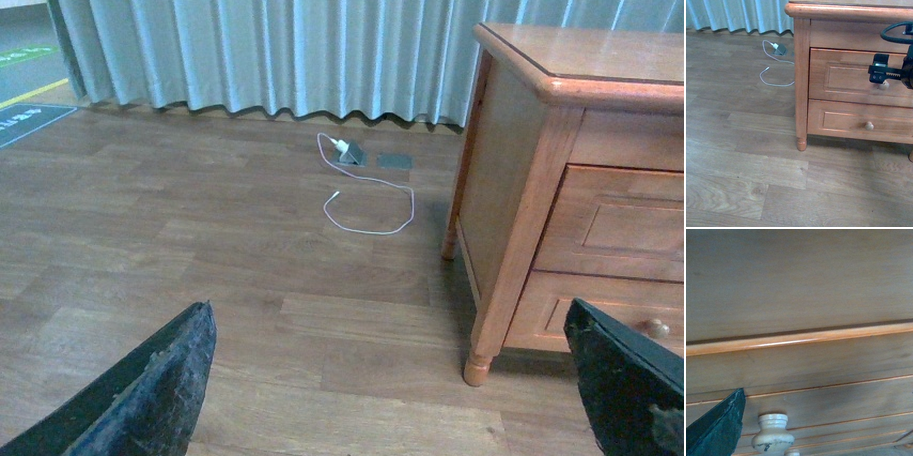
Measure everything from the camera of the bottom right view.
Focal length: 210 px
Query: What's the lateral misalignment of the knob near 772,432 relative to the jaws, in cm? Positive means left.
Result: 2.7
